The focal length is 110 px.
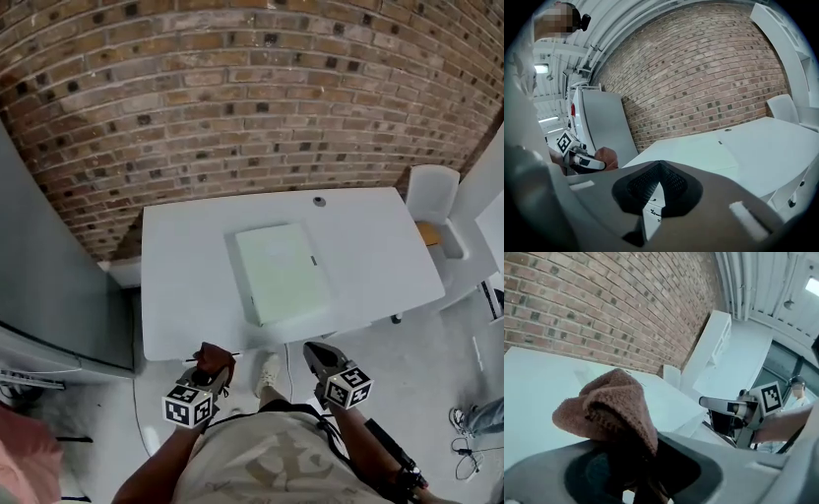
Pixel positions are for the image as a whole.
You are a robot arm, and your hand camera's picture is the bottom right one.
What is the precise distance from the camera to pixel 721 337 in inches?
59.84

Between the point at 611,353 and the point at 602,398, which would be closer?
the point at 602,398

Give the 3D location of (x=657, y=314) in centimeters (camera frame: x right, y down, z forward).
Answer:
(-1.6, -53.3, 90.1)

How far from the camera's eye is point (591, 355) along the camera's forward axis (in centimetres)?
63.8

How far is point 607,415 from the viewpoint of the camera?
0.197ft

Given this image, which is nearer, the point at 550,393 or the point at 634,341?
the point at 550,393

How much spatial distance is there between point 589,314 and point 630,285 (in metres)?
0.32

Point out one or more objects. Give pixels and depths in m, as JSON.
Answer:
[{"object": "cloth", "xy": [615, 409], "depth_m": 0.058}]

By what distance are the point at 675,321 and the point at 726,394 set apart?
7.211 feet

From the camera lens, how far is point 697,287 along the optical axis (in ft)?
3.67

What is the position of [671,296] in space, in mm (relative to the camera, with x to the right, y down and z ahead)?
(113, -726, 901)

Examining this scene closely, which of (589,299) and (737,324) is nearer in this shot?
(589,299)

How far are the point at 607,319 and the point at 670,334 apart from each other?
0.70 meters

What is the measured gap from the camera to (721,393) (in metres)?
2.60

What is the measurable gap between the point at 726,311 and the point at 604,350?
111.25 inches

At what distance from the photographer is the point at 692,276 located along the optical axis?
0.97 metres

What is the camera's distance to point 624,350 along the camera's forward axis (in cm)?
82.6

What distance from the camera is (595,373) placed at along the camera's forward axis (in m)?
0.54
